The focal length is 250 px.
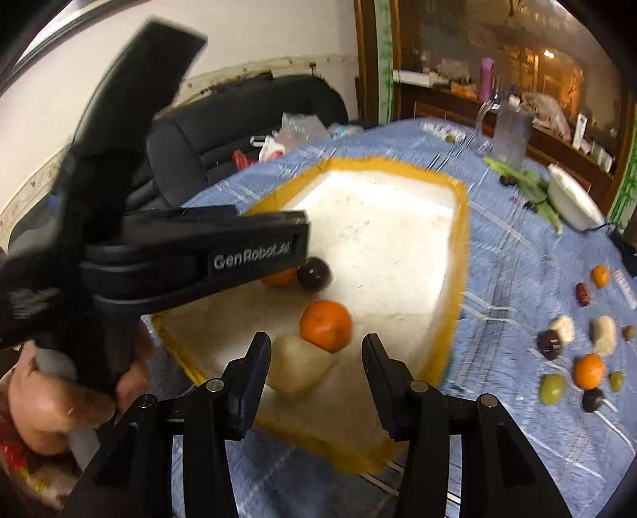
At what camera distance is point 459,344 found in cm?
15.8

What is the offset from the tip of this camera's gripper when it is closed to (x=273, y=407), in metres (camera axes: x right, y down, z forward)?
(-0.028, 0.049, 0.012)

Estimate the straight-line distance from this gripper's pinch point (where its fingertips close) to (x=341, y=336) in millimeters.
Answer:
28

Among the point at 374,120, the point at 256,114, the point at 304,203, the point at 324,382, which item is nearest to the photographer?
the point at 324,382

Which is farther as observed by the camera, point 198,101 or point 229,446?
point 198,101

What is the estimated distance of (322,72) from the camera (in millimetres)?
1141

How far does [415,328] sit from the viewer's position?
16.9 cm

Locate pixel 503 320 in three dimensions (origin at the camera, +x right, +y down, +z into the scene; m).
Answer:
(0.162, 0.039, 0.162)

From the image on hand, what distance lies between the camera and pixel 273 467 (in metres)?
0.11

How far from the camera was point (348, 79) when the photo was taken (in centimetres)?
125.2

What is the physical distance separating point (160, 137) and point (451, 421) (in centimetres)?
105.5

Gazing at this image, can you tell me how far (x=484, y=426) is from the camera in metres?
0.05

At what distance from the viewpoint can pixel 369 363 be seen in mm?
100

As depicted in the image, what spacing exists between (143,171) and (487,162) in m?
1.05

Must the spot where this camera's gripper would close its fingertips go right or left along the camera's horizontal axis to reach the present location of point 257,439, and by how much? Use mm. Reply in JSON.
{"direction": "left", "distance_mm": 37}

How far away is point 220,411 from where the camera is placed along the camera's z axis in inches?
2.60

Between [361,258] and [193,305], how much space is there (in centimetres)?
16.0

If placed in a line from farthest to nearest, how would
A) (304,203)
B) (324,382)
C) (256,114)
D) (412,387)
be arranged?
(256,114) → (304,203) → (324,382) → (412,387)

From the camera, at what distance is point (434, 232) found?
0.24 meters

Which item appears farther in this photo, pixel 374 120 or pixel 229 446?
pixel 374 120

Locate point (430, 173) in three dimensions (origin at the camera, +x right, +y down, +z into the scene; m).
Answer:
(0.137, -0.118, 0.247)

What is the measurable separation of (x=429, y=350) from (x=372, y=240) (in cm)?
13.1

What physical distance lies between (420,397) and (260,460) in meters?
0.11

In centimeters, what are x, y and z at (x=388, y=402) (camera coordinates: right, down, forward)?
(2.6, 4.4, 7.4)

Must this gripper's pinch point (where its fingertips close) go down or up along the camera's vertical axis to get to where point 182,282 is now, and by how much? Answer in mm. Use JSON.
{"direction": "up", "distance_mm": 34}

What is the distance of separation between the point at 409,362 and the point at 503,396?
0.08m

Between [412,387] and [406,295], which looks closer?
[412,387]
